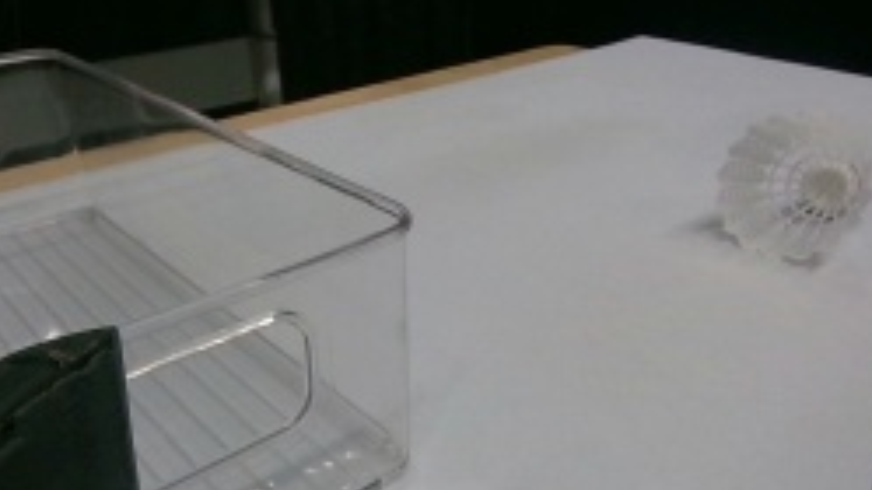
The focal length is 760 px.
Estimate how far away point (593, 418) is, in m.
0.24
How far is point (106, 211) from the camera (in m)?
0.37
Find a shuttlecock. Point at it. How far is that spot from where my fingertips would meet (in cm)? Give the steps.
Where the fingertips would meet: at (499, 383), depth ≈ 11.4 cm
Shuttlecock: at (796, 169), depth ≈ 33.1 cm
Ahead = object depth - fingertip depth = 33.1 - 11.4 = 21.7 cm
Right of the fingertips ≈ 14.9 cm
Down from the fingertips ≈ -7.9 cm
Distance = √(ahead² + right² + down²) = √(21.7² + 14.9² + (-7.9)²) = 27.5 cm
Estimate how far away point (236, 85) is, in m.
1.41
